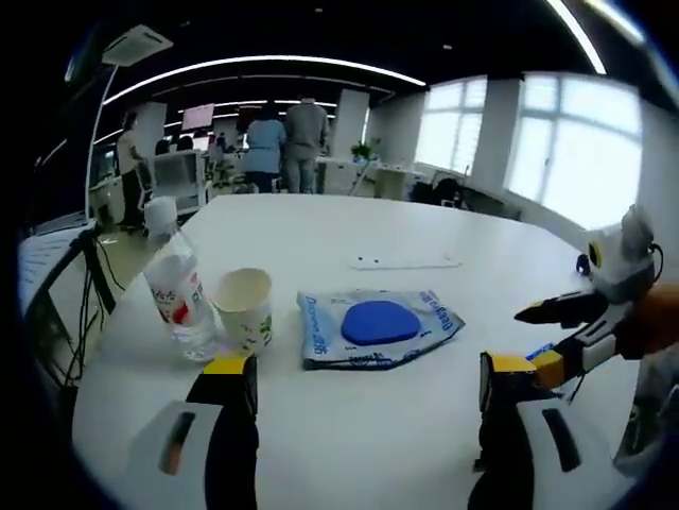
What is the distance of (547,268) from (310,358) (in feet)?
2.83

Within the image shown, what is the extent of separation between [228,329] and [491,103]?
3.64m

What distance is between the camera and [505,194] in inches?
91.64

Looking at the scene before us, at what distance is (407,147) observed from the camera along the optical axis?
439.6cm

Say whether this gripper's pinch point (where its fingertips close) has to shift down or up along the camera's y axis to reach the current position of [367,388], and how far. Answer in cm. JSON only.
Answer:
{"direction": "down", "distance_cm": 8.4}

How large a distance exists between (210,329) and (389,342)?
21.1 cm

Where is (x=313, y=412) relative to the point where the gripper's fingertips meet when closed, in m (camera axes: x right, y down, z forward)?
(-0.043, 0.094, 0.055)

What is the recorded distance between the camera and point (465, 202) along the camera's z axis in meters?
2.67

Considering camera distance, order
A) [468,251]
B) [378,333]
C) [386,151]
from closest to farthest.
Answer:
[378,333] < [468,251] < [386,151]

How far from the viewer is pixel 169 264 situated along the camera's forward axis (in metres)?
0.14

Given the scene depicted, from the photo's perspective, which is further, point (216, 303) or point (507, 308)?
point (507, 308)

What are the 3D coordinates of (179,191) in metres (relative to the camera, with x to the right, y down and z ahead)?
(-1.403, -0.548, 1.262)

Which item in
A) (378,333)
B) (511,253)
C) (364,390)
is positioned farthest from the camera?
(511,253)

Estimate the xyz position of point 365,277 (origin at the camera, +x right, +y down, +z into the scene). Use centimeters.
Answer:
(0.8, 2.8, 41.0)

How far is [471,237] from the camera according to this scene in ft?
2.42

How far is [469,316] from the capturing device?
0.35 meters

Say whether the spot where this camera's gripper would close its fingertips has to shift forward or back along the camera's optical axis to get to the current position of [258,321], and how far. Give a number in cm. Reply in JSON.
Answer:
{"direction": "forward", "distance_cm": 7.4}

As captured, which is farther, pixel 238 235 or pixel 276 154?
pixel 276 154

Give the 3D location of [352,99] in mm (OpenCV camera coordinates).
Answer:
(-204, -4075, 4566)

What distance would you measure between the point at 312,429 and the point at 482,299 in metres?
0.38

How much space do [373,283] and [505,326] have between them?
254mm

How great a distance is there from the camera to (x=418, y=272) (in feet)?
1.50

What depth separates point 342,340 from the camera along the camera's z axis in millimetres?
262

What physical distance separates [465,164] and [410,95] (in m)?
2.61

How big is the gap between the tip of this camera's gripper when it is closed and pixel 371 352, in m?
0.14

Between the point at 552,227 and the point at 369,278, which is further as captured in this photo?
the point at 552,227

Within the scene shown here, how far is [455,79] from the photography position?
2.71 m
